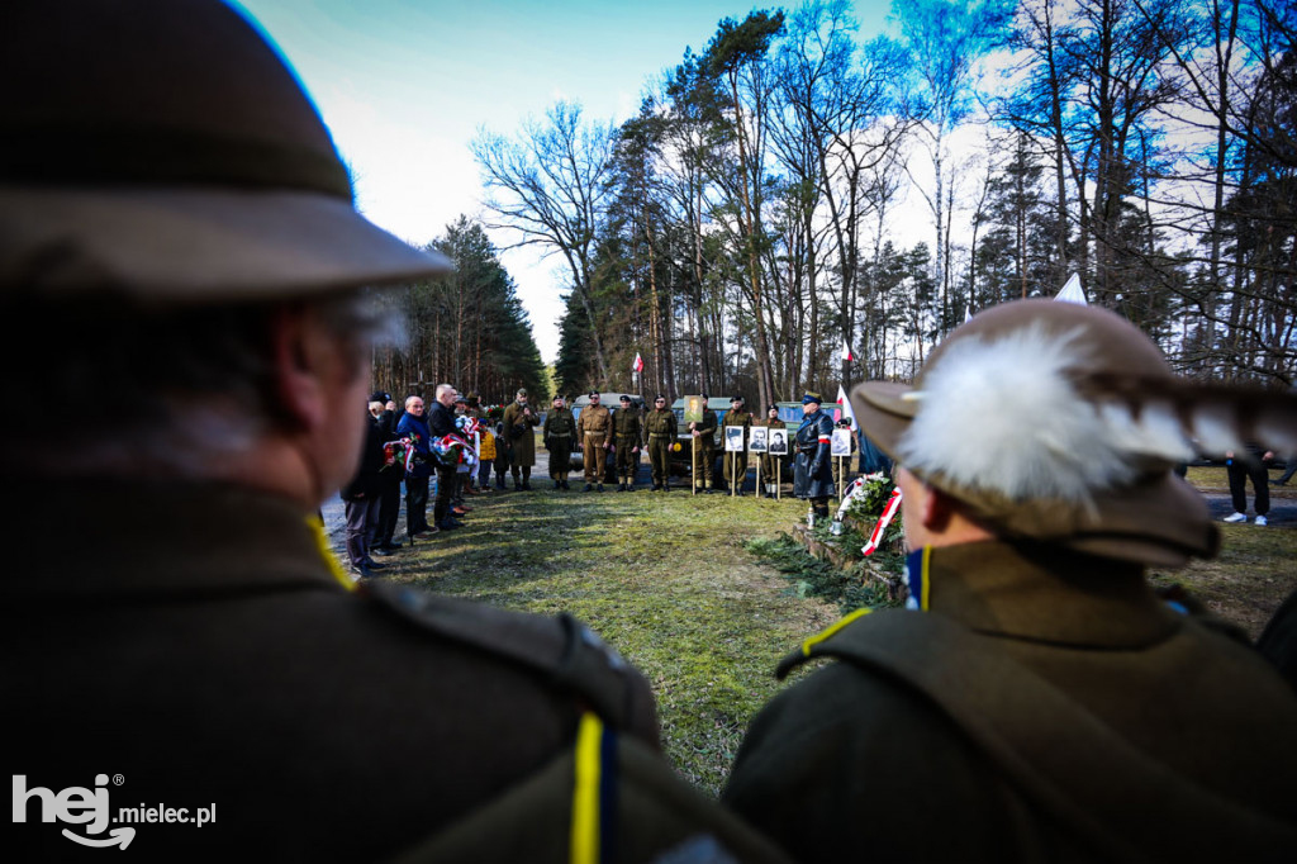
How much length does the brown wide-brim hat seen at (1094, 380) have? (Unit: metres)

0.321 meters

Along the viewing direction, how far away is the brown wide-brim hat seen at (1094, 380)? (Unit: metres)

0.583 meters

The green military coat seen at (312, 696) is how far from the camera? (Unit: metres)

0.381 meters

Can you estimate how far the white feather plume seen at (1032, 422) is from the military uniform collar seen at (164, 542)? (Unit: metres)

0.606 meters

Which one is closer up, the white feather plume or the military uniform collar seen at (164, 542)?

the military uniform collar

